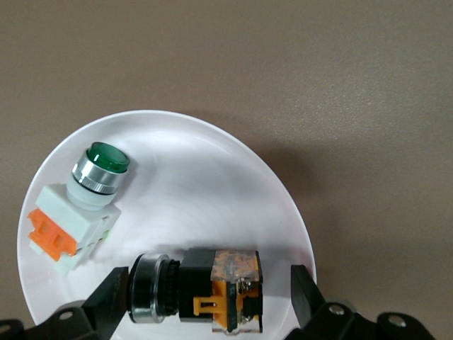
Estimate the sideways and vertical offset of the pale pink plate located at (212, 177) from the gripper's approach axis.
It's 0.2cm right and 5.5cm up.
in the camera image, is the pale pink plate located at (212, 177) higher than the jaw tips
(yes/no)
Yes.
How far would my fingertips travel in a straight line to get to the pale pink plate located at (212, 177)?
I'd put it at 5.6cm.
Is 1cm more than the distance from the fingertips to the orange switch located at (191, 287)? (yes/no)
No.
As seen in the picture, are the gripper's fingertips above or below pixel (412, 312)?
In the picture, the gripper's fingertips are above pixel (412, 312).
